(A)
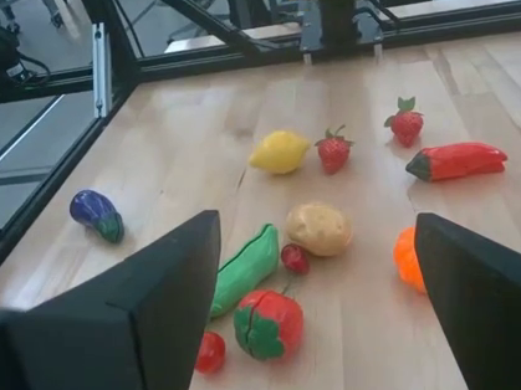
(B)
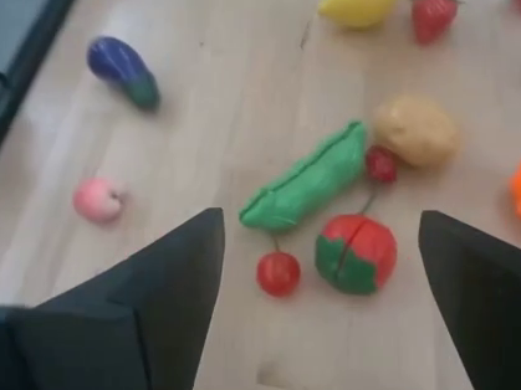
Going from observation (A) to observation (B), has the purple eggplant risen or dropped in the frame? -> Risen
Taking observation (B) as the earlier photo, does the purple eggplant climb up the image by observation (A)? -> No
